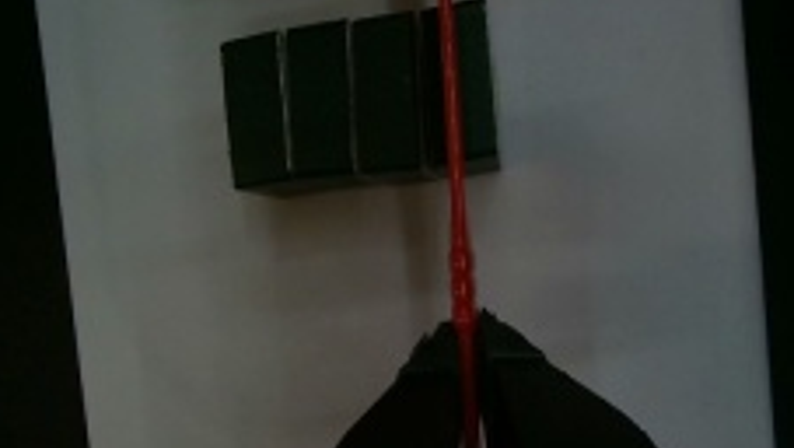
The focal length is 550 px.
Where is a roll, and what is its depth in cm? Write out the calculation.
Location: (341, 99)
Edges: (281, 99), (348, 97)
Span in the image = sqrt((348 - 281)**2 + (99 - 97)**2) = 67 px
Real span ~ 2.2 cm
Distance = focal length * real span / span in the image = 550 * 2.2 / 67 = 18.1 cm
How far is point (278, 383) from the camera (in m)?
0.23
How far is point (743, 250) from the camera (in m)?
0.19
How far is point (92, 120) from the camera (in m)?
0.23
